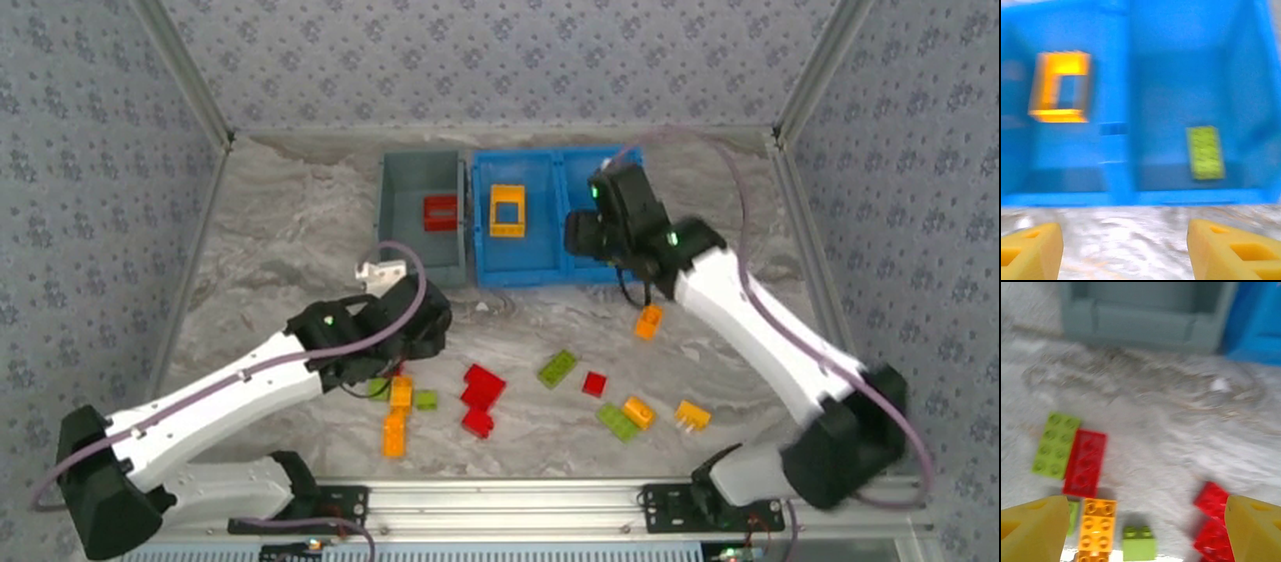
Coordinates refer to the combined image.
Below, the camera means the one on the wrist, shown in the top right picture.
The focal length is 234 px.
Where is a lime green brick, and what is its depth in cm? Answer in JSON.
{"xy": [1205, 152], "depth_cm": 27.8}
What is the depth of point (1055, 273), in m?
0.085
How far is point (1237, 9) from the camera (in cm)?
26.3
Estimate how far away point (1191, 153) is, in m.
0.300
